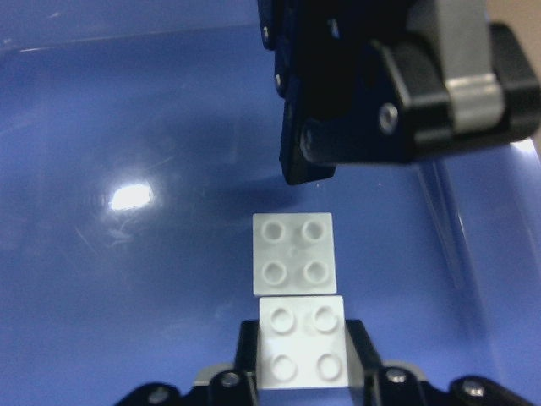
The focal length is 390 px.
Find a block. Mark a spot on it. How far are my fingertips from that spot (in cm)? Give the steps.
Where the fingertips would meet: at (301, 344), depth ≈ 16.0 cm
Block: at (293, 244), depth ≈ 15.5 cm
Ahead = object depth − fingertip depth = 15.5 − 16.0 = -0.5 cm
Right of the fingertips ≈ -0.3 cm
Down from the fingertips ≈ -4.1 cm
Total distance = √(ahead² + right² + down²) = √((-0.5)² + (-0.3)² + (-4.1)²) = 4.1 cm
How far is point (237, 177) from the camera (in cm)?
18.3
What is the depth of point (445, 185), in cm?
18.2
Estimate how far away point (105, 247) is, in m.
0.17
